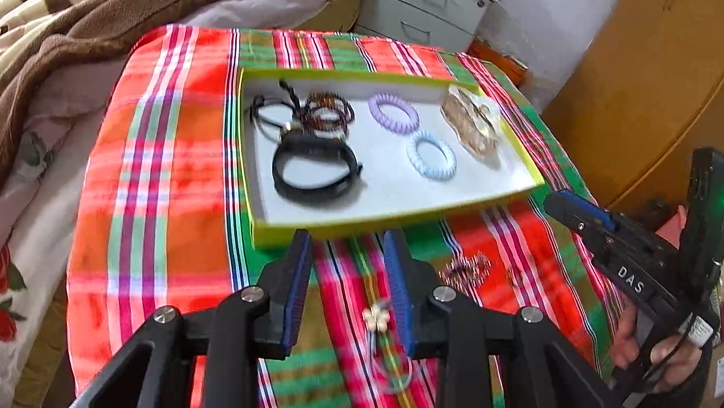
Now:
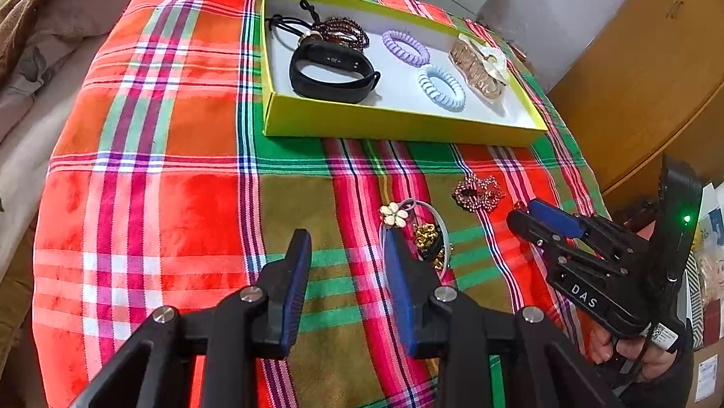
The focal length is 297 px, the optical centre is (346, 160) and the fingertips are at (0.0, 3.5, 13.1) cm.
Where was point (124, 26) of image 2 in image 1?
[110, 128]
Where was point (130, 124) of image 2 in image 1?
[131, 245]
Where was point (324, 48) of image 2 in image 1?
[305, 141]
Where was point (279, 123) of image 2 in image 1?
[265, 242]
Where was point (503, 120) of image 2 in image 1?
[497, 181]
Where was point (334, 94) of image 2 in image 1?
[318, 194]
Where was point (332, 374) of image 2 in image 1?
out of view
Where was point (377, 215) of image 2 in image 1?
[362, 317]
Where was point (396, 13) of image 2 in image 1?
[381, 76]
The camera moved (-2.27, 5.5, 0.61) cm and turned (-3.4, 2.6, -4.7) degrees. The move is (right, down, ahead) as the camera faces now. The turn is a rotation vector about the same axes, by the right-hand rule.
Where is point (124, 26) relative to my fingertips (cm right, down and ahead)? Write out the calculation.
Same point in image 1: (110, 128)
Lens distortion: too large to triangulate
Depth by eye ≈ 17.7 cm
Right of the camera ≈ -18.5 cm
Down from the camera ≈ -11.2 cm
Offset = (right, down, depth) - fingertips = (-18.5, -11.2, 17.7) - (0.0, 3.5, 13.1) = (-18.5, -14.7, 4.6) cm
Between the fingers? no
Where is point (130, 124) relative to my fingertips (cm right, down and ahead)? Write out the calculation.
Same point in image 1: (131, 245)
Lens distortion: too large to triangulate
Depth by eye ≈ 13.9 cm
Right of the camera ≈ -12.6 cm
Down from the camera ≈ -2.1 cm
Offset = (right, down, depth) - fingertips = (-12.6, -2.1, 13.9) - (0.0, 3.5, 13.1) = (-12.6, -5.6, 0.8) cm
Between the fingers? no
